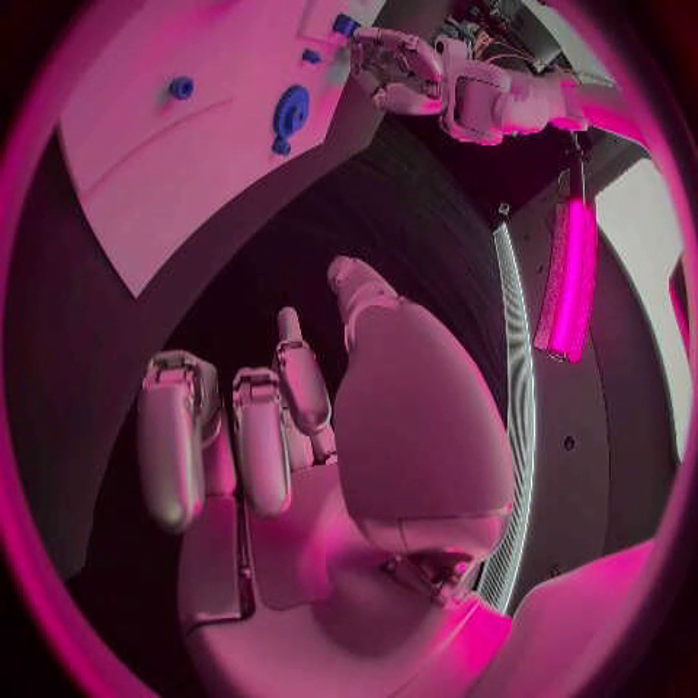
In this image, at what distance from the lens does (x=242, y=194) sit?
222 millimetres

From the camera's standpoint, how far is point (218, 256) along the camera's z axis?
25.4 centimetres

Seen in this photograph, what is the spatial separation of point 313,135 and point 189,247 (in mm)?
264

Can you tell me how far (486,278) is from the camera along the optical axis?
1.56 meters

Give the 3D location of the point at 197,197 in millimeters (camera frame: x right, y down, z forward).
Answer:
(-151, -125, 144)

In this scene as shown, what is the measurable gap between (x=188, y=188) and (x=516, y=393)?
226.9 cm

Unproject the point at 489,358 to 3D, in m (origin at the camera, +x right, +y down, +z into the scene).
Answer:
(1.169, 0.068, 1.312)

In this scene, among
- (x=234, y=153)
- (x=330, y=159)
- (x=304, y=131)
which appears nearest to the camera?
(x=234, y=153)

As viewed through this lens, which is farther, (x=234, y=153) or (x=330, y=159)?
(x=330, y=159)

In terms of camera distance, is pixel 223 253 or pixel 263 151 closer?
pixel 263 151

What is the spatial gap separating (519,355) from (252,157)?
7.738 ft

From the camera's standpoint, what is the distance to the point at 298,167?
318mm

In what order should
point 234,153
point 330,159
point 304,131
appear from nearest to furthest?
1. point 234,153
2. point 304,131
3. point 330,159

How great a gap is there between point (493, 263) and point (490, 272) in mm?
298

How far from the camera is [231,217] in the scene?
232mm

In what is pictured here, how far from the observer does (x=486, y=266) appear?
1.63 metres

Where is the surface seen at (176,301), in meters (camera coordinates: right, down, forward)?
(-0.227, -0.050, 0.205)

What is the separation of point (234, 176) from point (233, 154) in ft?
0.09

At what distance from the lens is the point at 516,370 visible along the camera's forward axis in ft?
4.91

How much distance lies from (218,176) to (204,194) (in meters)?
0.02

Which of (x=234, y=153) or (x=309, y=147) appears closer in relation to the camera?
(x=234, y=153)

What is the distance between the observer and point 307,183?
0.40 metres

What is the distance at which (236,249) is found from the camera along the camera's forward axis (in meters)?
0.29
